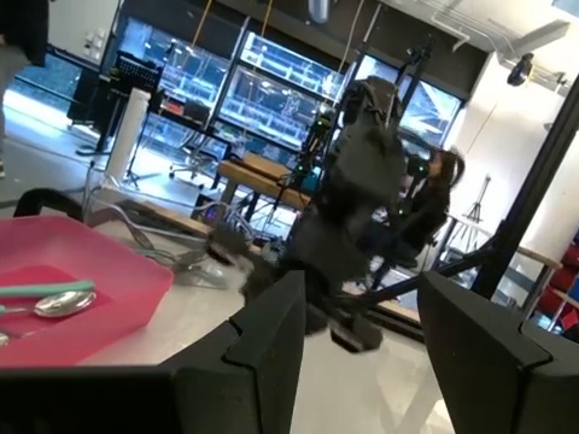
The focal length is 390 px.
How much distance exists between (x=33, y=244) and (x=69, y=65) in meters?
4.40

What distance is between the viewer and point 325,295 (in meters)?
0.35

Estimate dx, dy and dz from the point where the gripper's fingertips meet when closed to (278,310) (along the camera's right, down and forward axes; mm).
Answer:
(-23, -1, -28)

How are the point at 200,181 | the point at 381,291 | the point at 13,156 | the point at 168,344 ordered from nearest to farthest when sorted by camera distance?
the point at 168,344 → the point at 381,291 → the point at 13,156 → the point at 200,181

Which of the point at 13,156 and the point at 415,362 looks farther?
the point at 13,156

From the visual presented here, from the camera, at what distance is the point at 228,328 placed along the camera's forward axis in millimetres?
73

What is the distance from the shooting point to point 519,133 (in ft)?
13.57

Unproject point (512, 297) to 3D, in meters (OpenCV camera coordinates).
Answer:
(2.185, 0.788, 3.623)

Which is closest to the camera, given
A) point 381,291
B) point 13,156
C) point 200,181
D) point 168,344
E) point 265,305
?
point 265,305

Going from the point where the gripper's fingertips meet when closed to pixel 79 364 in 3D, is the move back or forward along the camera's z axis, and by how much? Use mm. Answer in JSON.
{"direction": "forward", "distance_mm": 284}

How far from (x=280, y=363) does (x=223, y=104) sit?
15.277ft

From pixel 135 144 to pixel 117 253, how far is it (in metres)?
3.31

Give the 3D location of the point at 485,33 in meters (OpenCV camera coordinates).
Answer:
(2.031, -1.908, 3.864)

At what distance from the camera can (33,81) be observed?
4.20 meters

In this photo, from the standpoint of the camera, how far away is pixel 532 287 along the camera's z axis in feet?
11.44

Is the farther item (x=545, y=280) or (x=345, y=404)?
(x=545, y=280)

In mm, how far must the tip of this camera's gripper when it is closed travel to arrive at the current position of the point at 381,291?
719

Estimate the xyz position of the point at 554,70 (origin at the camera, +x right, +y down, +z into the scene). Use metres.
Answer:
(2.840, -1.576, 3.924)

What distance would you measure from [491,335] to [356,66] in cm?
467.4

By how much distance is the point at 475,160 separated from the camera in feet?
13.92

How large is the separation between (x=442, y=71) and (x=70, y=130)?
407.2 centimetres

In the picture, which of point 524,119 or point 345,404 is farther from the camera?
point 524,119

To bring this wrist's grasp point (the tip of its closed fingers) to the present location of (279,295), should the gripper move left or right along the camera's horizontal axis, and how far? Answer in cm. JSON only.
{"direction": "left", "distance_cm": 2.3}

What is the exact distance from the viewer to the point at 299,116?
4.49m

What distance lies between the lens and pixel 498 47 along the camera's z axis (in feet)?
12.91

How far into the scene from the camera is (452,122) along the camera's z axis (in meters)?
4.52

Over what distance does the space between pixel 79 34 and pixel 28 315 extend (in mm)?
4530
